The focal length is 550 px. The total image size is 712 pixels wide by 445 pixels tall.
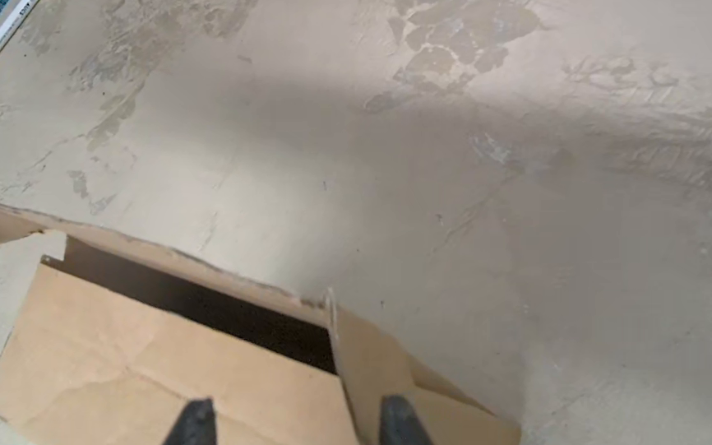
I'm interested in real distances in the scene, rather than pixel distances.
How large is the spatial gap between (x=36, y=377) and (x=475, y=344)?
19.8 centimetres

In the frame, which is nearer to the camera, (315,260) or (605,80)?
(605,80)

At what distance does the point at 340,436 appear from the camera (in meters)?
0.148

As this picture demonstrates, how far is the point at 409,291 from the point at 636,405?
109 millimetres

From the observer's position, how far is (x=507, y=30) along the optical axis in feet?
1.124

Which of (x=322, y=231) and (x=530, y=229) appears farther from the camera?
(x=322, y=231)

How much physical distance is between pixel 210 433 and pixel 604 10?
318mm

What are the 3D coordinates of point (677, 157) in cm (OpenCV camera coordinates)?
(15.3, -3.2, 28.6)

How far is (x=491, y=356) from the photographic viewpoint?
292mm

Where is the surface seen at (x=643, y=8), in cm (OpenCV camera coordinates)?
(15.8, -11.2, 31.4)

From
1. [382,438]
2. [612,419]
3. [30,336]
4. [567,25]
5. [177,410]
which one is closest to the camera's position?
[382,438]

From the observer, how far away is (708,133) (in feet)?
0.930

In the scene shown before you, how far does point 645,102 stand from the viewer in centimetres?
29.9

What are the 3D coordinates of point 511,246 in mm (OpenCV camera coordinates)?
(78, 9, 304)

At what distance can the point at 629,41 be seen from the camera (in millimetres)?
312

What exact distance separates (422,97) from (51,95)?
0.395 m

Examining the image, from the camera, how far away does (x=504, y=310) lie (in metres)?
0.296

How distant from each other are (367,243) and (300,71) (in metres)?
0.138

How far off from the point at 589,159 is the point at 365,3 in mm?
188

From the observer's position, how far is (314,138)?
37.4 cm

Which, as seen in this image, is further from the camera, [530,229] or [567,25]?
[567,25]

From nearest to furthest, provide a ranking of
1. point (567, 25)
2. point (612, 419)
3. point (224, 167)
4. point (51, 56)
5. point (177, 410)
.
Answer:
1. point (177, 410)
2. point (612, 419)
3. point (567, 25)
4. point (224, 167)
5. point (51, 56)

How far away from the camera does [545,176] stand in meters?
0.307
